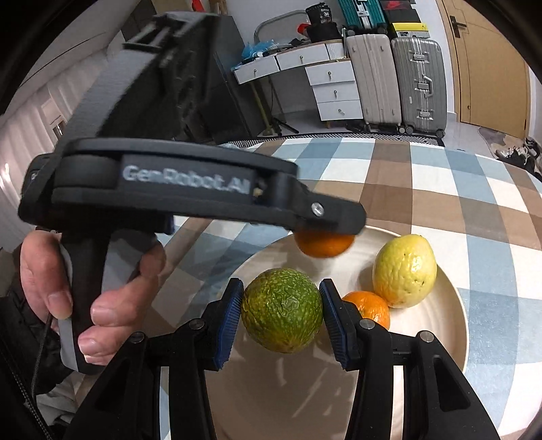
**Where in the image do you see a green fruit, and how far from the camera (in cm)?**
(282, 315), 8.9 centimetres

